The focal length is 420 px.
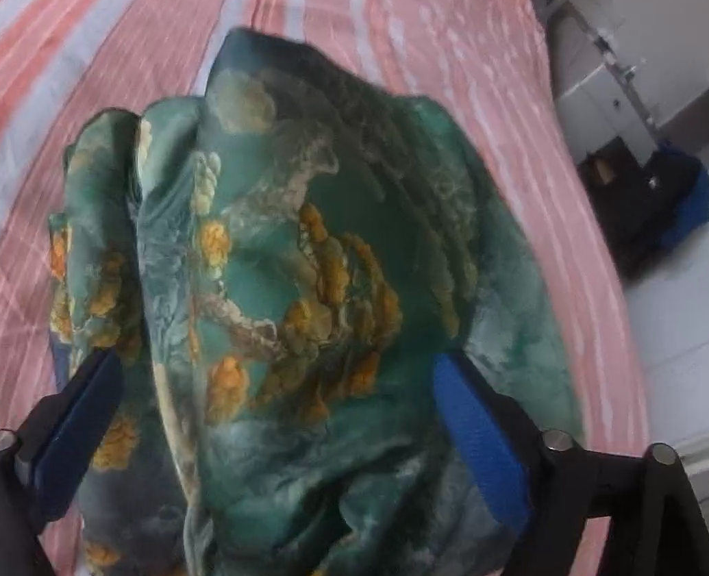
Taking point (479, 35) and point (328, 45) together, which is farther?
point (479, 35)

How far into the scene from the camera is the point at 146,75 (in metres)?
0.253

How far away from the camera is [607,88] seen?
144.0 centimetres

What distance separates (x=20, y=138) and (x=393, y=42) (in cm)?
54.7

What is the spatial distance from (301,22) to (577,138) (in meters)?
1.742

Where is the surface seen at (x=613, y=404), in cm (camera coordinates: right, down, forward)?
(37.9, 17.4, 51.6)

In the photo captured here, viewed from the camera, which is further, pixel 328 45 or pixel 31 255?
pixel 328 45

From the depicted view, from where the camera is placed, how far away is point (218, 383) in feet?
0.356

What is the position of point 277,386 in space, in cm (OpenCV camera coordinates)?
(-2.0, 2.6, 10.9)

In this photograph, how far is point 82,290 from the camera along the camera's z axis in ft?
0.452

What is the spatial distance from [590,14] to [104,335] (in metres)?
2.231

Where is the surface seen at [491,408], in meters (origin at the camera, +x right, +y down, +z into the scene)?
(0.031, 0.027, 0.089)

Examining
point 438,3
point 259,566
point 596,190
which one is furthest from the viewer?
point 596,190

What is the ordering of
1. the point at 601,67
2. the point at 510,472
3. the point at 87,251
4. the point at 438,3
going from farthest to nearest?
the point at 601,67 > the point at 438,3 > the point at 87,251 > the point at 510,472

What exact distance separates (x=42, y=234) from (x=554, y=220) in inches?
26.80

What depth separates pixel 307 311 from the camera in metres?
0.114

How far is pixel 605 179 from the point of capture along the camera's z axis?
5.954ft

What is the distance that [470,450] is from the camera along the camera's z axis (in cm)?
9.2

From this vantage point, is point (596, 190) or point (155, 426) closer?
point (155, 426)

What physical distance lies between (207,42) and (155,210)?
0.814 ft

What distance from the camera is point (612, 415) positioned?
503 millimetres

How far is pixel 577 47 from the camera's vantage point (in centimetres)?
146.0

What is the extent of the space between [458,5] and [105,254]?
46.05 inches
